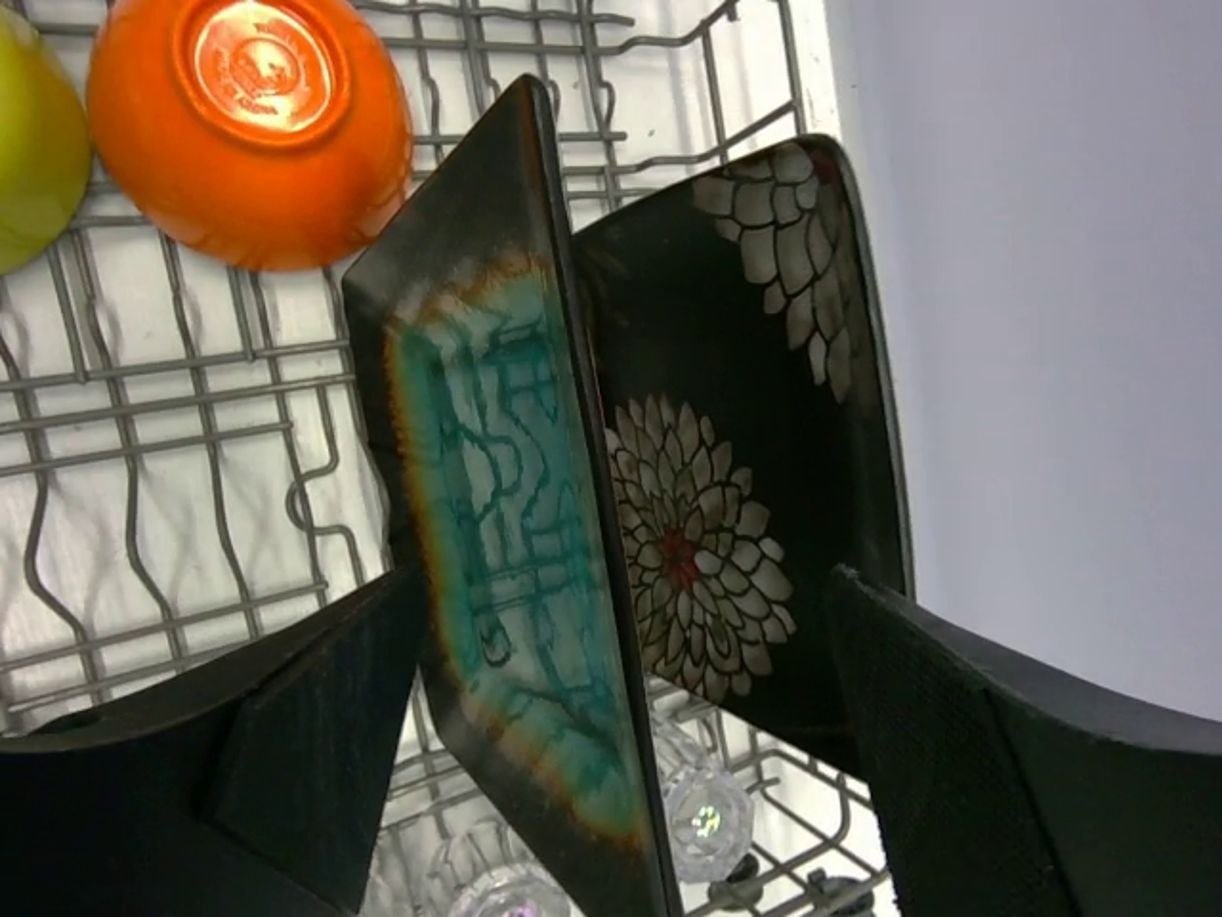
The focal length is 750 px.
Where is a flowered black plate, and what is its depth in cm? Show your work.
Location: (728, 285)
Opposite edges: (709, 174), (803, 747)
Apparent size = √((803 - 709)² + (747 - 174)²) = 581 px
Actual size ≈ 19.1 cm
Distance = focal length · actual size / apparent size = 750 · 19.1 / 581 = 24.7 cm
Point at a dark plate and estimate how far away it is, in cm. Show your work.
Location: (468, 339)
Opposite edges: (440, 166), (557, 878)
Apparent size = √((557 - 440)² + (878 - 166)²) = 722 px
Actual size ≈ 20.9 cm
Distance = focal length · actual size / apparent size = 750 · 20.9 / 722 = 21.7 cm
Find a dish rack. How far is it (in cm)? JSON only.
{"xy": [188, 491], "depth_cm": 29.7}
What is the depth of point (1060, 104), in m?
0.360
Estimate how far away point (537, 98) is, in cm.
14.0
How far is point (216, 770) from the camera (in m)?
0.076
